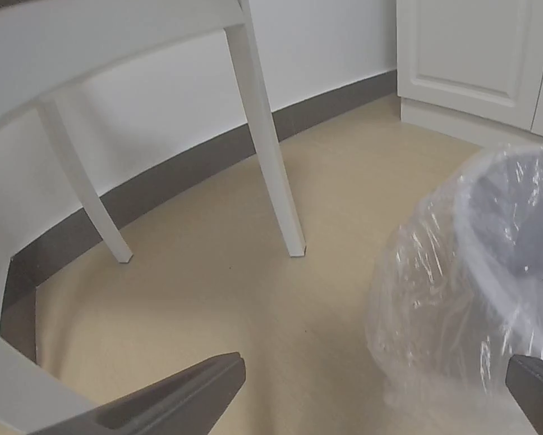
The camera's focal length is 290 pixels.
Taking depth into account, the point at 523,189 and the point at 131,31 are 29 centimeters apart.
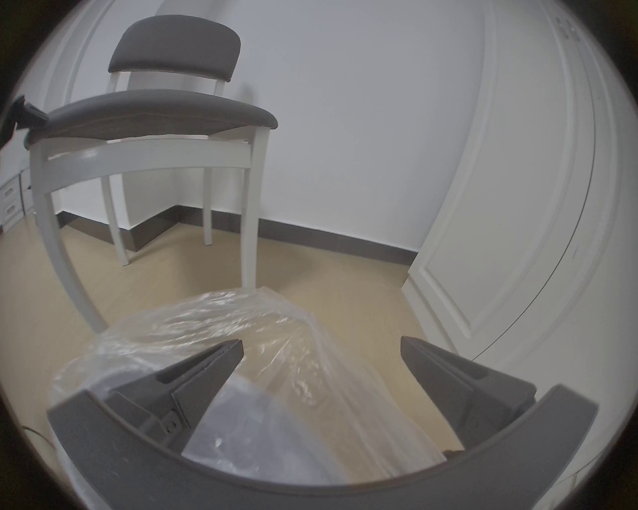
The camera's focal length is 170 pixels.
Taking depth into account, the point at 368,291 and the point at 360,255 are 24 centimeters apart.
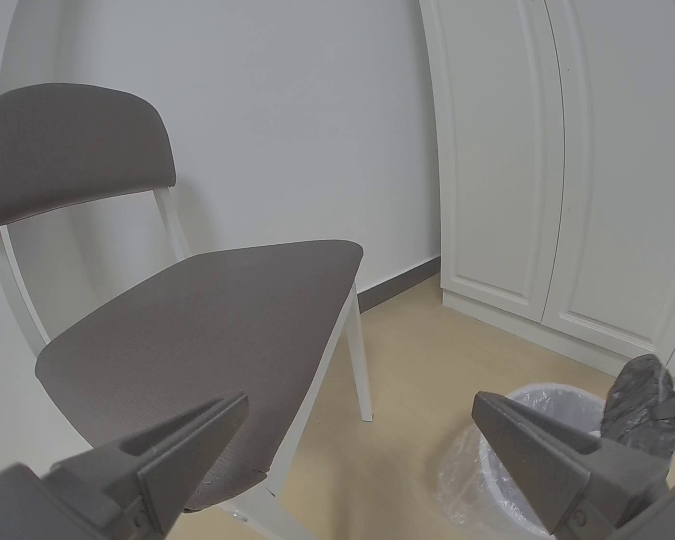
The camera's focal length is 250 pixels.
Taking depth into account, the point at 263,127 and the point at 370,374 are 77 centimeters apart.
